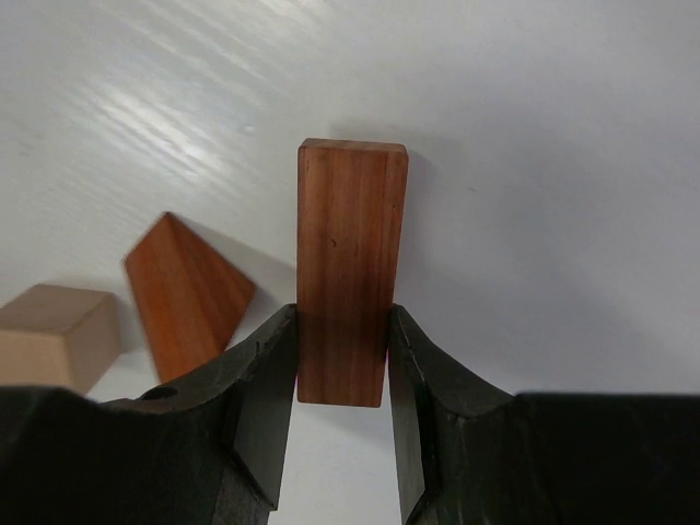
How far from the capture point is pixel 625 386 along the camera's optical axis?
0.18 metres

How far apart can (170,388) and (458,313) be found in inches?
4.53

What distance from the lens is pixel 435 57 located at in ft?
0.42

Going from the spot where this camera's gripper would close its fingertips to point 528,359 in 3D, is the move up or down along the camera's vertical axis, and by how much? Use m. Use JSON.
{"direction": "down", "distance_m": 0.022}

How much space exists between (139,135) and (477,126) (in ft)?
0.36

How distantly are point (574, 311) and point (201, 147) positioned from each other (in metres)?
0.15

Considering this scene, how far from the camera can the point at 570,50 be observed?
12.7 centimetres

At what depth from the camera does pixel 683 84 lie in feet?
0.42

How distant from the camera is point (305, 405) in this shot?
7.38 inches

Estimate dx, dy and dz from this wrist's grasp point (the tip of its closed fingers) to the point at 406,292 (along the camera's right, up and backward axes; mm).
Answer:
(23, 6, -13)

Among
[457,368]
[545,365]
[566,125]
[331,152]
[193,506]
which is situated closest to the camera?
[193,506]

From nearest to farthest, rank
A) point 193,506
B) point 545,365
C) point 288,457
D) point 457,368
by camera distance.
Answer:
point 193,506 → point 457,368 → point 545,365 → point 288,457

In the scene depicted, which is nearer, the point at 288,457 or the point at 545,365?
the point at 545,365

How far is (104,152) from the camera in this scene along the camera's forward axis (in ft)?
0.47

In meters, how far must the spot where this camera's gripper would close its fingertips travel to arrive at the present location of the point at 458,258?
0.05

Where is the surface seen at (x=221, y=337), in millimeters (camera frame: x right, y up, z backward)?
(-44, -25, -138)

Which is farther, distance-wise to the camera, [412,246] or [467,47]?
[412,246]

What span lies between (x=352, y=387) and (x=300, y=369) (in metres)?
0.02

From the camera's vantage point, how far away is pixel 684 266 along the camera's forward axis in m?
0.15

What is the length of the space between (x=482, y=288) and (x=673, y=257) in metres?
0.07

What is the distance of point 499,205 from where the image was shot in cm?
14.7

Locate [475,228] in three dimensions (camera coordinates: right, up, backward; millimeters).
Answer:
(41, 11, -151)

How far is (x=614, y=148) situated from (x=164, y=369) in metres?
0.17

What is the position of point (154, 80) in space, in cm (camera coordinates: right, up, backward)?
(-6.3, 5.6, -13.2)

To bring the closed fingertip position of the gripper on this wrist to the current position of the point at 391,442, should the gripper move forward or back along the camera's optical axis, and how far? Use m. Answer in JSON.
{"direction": "forward", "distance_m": 0.047}

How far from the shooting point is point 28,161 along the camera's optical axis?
0.14 m
